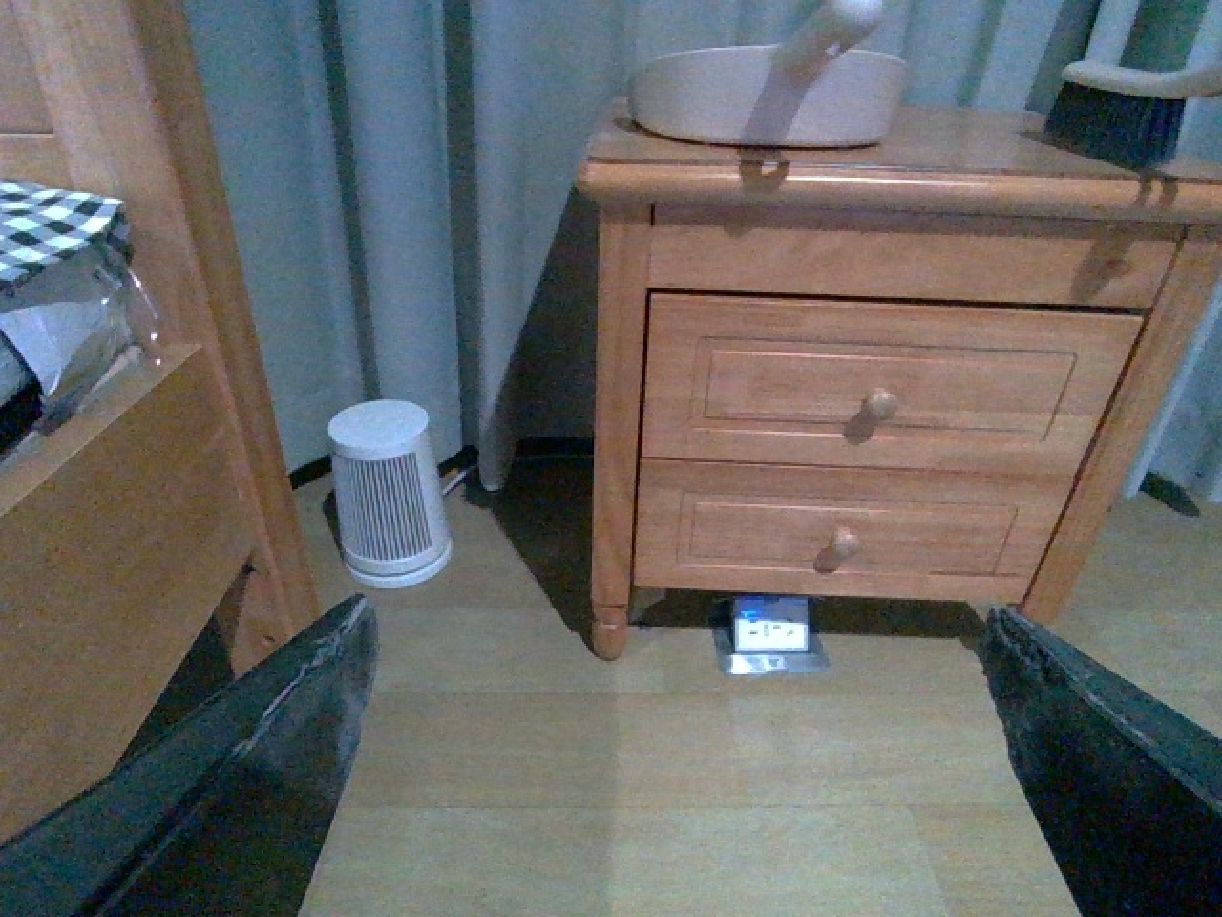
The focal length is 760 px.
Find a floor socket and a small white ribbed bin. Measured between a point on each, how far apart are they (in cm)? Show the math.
Floor socket: pixel (772, 629), depth: about 78.8 cm
Small white ribbed bin: pixel (388, 490), depth: about 83.2 cm
Offset in the image plane: about 43.4 cm
Depth offset = 83.2 - 78.8 = 4.4 cm
Straight-line distance = sqrt(offset in the image plane^2 + depth offset^2) = sqrt(43.4^2 + 4.4^2) = 43.6 cm
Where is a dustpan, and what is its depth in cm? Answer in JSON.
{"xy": [772, 90], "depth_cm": 53.6}
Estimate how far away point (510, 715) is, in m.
0.732
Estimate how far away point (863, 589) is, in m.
0.735
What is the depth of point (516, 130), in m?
0.800
